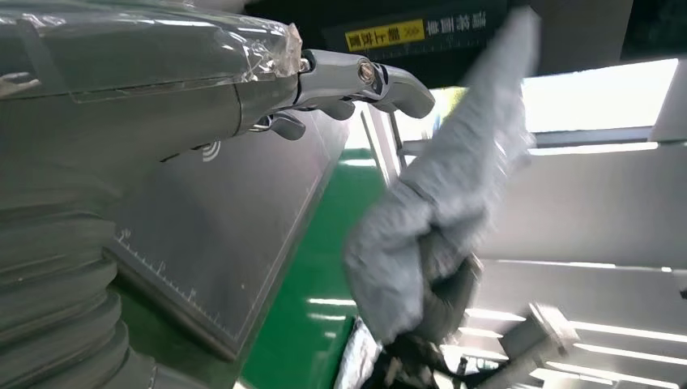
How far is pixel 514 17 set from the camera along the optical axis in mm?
302
